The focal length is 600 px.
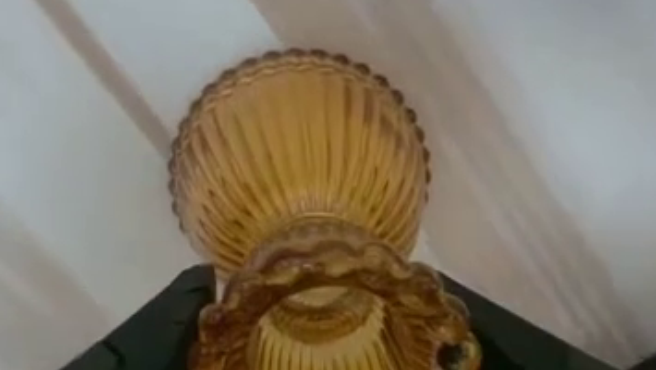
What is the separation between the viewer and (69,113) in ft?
0.51

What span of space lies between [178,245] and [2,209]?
5.1 cm

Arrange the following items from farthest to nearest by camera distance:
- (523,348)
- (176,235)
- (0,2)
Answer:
(176,235) → (0,2) → (523,348)

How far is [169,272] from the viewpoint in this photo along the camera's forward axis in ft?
0.57

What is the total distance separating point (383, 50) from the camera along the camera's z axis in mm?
159

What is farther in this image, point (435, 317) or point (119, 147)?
point (119, 147)

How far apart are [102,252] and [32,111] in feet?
0.15

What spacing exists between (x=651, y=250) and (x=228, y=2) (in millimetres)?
139

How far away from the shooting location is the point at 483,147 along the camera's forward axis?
0.17 metres

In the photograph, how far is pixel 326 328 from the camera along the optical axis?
0.323 feet

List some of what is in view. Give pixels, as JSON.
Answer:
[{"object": "amber glass holder", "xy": [303, 272]}]

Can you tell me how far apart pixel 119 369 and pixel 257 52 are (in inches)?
4.16

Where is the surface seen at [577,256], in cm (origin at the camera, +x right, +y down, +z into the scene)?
(7.2, 2.1, 18.3)

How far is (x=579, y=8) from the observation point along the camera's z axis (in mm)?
159

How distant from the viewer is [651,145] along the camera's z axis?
173mm

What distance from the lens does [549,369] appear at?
0.07 meters

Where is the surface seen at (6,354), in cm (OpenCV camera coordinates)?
(-10.1, 5.3, 17.8)

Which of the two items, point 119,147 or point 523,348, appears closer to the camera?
point 523,348
